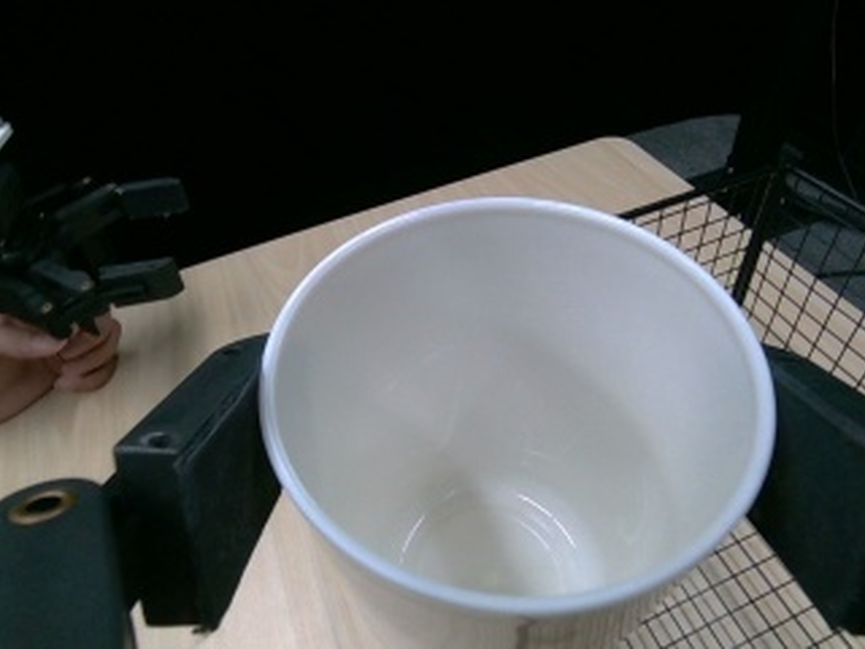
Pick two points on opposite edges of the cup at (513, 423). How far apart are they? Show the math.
Physical size ≈ 6.2 cm
Edge pixels: (263, 423), (774, 423)
Size in pixels = 774 - 263 = 511 px
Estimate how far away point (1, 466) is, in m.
0.386
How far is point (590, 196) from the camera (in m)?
0.529
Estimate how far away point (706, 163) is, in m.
1.569
